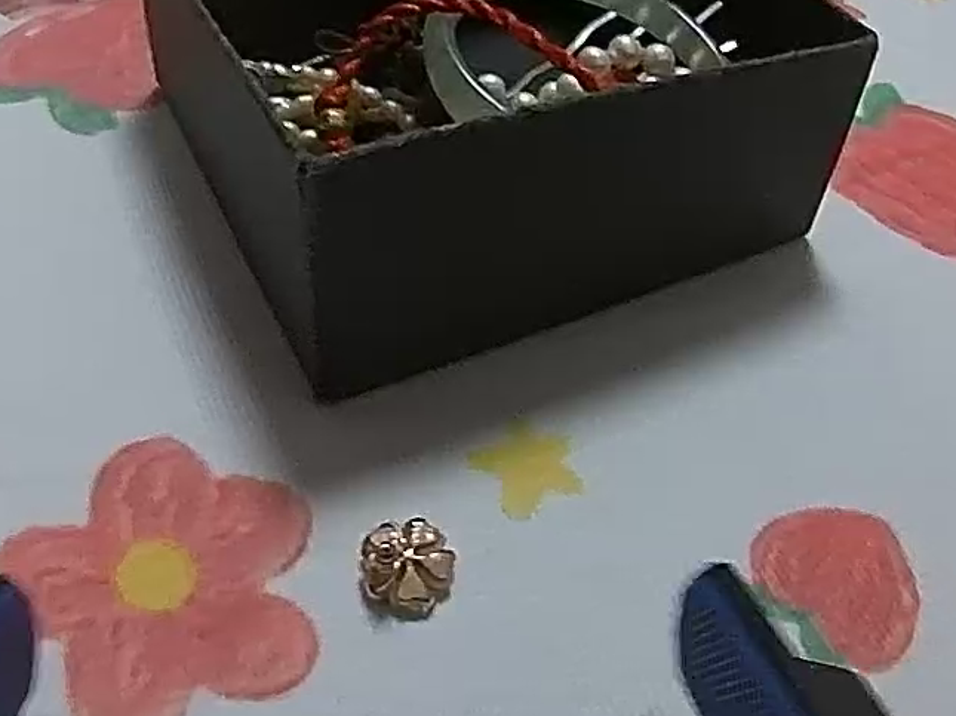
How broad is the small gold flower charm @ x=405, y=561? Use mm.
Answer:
15 mm
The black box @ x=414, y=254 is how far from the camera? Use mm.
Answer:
149 mm
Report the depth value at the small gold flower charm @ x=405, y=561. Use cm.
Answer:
14.4 cm
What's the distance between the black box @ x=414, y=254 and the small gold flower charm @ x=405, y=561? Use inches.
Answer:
2.0 in
